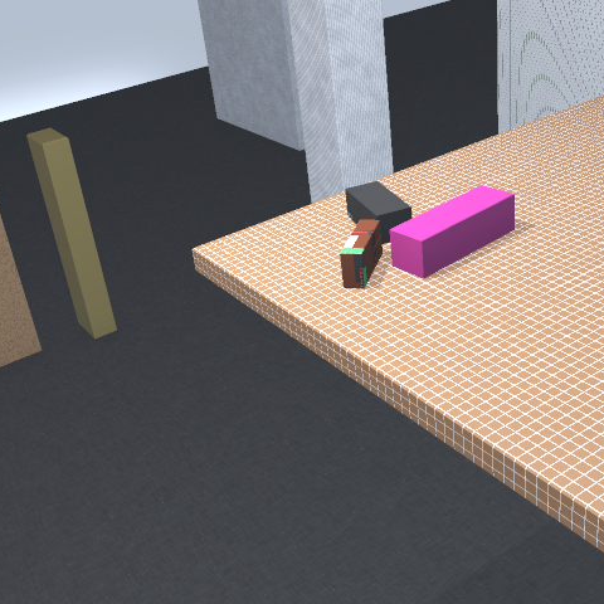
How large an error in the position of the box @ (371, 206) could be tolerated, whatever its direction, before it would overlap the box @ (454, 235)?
0.03 m
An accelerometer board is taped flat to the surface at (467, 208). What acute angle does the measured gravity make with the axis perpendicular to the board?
1°
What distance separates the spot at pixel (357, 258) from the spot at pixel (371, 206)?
0.12 m
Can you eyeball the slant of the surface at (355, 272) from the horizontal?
90°
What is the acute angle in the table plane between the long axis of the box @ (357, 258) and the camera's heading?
22°
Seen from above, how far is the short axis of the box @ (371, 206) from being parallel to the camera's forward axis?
71°
